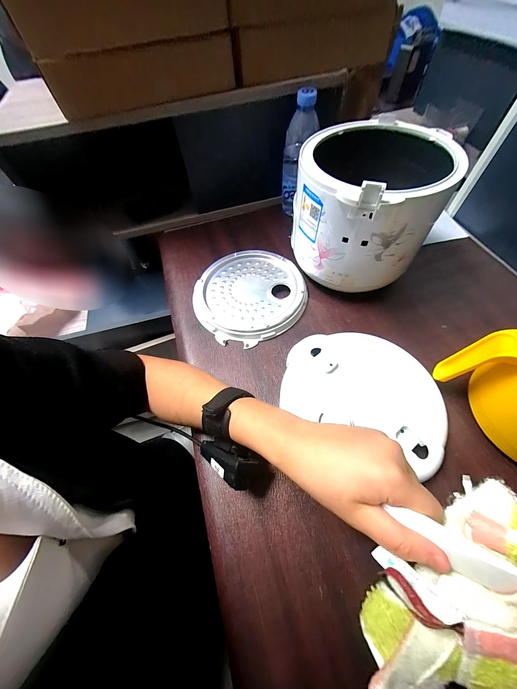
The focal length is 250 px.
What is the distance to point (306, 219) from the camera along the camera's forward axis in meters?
0.362

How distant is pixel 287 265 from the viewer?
0.464m

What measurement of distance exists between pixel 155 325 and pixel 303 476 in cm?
50.8

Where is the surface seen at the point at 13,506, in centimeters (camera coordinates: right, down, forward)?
(-14.1, 9.4, 14.2)

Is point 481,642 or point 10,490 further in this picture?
point 10,490

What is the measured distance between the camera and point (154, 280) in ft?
2.183

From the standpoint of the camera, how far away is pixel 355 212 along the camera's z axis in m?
0.292

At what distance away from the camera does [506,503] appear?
15.4cm

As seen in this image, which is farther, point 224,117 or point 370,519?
point 224,117

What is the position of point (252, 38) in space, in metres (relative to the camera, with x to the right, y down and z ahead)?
(-0.010, -0.513, 0.414)

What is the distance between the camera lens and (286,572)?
25.5 cm

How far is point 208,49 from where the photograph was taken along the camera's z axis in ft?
1.255

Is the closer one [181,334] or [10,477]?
[10,477]

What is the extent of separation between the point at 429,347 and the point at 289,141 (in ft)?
1.428

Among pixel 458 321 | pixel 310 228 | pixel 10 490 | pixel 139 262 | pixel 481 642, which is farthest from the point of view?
pixel 139 262

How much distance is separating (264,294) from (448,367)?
0.288 metres

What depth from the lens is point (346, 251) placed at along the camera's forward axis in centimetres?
34.7

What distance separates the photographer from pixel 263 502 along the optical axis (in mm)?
288

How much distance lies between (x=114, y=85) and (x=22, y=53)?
60.2cm

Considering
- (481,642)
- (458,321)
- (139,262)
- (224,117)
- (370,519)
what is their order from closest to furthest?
1. (481,642)
2. (370,519)
3. (458,321)
4. (224,117)
5. (139,262)

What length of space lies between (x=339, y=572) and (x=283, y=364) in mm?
241

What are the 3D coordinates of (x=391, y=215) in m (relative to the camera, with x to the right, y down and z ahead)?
(0.158, -0.154, 0.293)
